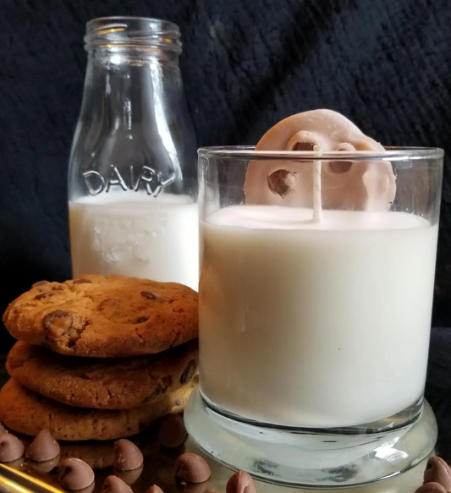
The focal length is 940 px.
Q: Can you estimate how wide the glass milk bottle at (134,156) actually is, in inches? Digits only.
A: 2.2
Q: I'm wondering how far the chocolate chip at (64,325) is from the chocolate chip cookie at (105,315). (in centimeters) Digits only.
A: 1.6
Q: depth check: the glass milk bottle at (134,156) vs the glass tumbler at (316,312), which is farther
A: glass milk bottle
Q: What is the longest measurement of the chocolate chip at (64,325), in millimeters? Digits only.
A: 13
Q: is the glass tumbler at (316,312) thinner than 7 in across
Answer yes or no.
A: yes
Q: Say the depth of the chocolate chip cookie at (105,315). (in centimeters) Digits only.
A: 31.8
